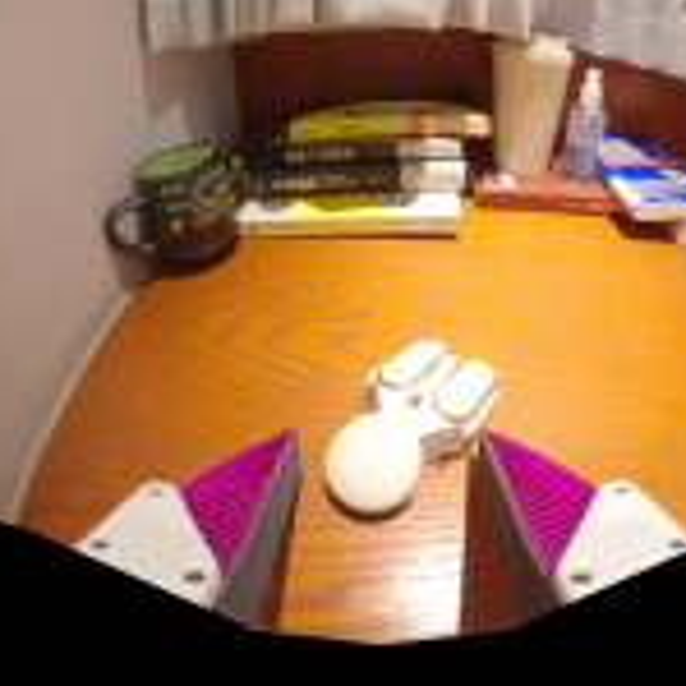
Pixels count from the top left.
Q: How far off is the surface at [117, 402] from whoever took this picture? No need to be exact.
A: 25 centimeters
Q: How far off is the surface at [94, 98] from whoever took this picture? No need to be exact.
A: 23 centimeters
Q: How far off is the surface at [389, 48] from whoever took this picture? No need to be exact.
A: 40 centimeters
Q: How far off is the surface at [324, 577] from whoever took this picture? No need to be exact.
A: 17 centimeters
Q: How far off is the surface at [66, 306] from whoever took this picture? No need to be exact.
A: 25 centimeters
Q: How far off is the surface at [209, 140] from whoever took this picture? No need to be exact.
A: 43 centimeters
